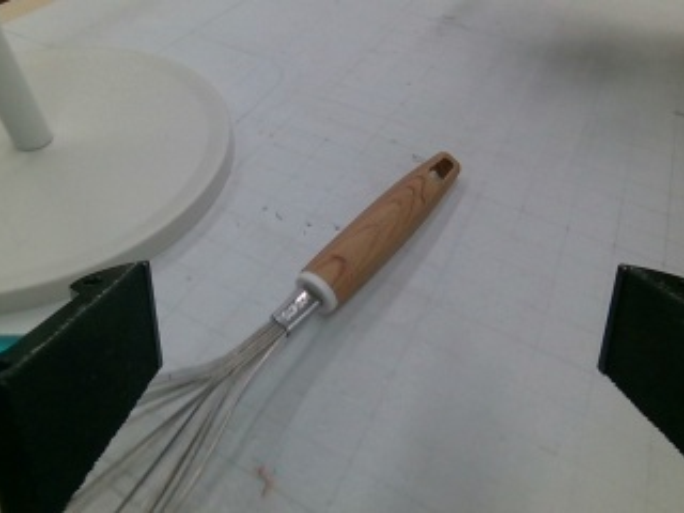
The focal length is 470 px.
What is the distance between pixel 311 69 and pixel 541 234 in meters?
0.198

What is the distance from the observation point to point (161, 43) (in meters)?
0.343

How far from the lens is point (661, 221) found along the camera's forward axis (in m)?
0.253

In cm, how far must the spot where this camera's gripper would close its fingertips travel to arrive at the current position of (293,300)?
8.3

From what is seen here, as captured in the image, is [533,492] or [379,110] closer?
[533,492]

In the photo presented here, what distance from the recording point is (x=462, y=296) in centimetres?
21.1

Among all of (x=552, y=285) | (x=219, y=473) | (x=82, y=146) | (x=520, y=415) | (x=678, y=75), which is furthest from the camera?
(x=678, y=75)

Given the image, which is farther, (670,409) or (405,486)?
(405,486)

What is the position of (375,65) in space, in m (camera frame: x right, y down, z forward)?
(0.024, -0.141, 0.342)

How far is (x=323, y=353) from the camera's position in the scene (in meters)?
0.188

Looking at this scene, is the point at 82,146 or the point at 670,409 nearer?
the point at 670,409

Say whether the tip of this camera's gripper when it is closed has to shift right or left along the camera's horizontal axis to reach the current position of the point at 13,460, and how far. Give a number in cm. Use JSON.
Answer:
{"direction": "left", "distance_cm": 4.8}

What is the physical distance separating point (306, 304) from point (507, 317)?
3.50 inches

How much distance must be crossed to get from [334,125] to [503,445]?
0.669 ft

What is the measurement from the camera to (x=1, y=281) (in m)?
0.187

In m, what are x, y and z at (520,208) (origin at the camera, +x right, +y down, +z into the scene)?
(0.096, -0.026, 0.251)

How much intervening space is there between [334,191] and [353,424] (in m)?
0.126

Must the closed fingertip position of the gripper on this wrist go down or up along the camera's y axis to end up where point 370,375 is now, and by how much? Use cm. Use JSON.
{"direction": "down", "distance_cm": 3.9}

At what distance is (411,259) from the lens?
0.223 m

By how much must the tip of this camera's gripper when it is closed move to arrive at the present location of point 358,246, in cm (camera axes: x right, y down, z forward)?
(-0.1, -1.2, 8.4)

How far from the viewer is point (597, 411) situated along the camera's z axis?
0.591 ft

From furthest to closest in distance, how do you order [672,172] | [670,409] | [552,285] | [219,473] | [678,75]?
1. [678,75]
2. [672,172]
3. [552,285]
4. [219,473]
5. [670,409]

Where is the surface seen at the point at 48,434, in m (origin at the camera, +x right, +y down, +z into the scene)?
(-0.039, 0.024, 0.061)

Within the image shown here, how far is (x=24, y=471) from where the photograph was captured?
2.26 inches

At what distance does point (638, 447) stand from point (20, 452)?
19.4cm

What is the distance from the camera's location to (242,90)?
309 mm

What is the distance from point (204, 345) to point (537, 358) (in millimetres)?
137
